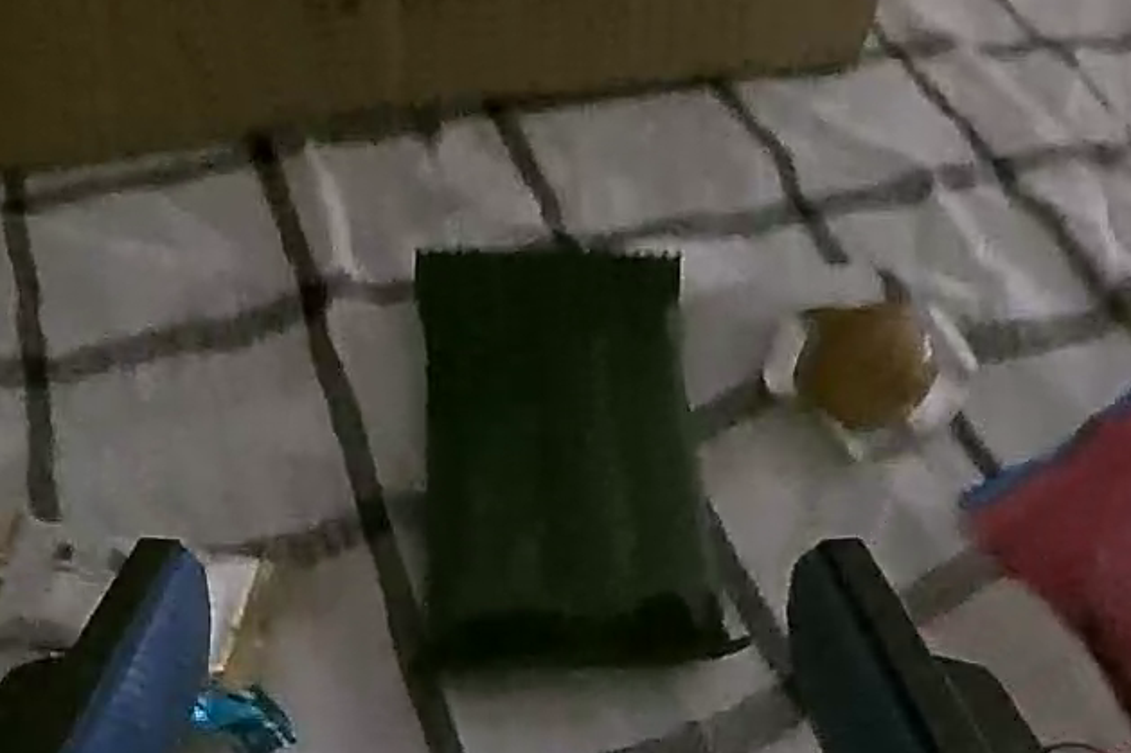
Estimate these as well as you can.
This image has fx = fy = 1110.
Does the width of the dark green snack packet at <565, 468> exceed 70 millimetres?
no
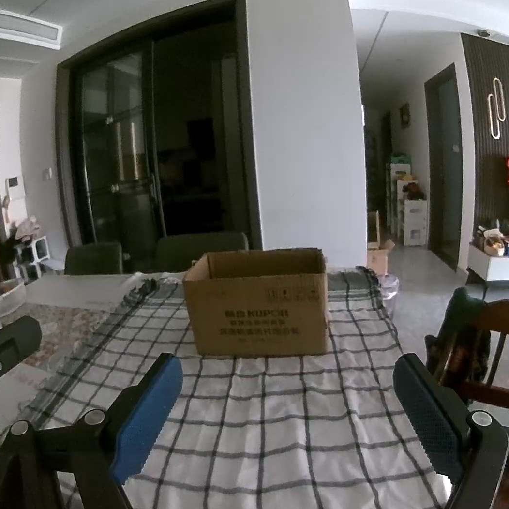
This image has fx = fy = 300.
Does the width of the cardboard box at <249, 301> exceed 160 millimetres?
yes
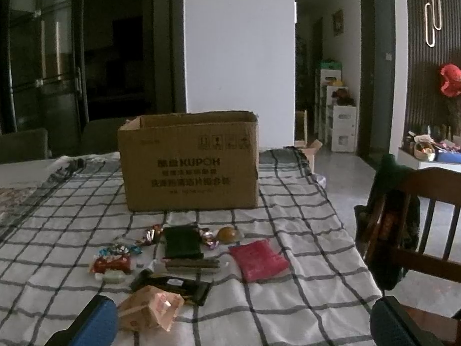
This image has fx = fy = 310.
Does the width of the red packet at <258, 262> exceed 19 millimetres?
yes
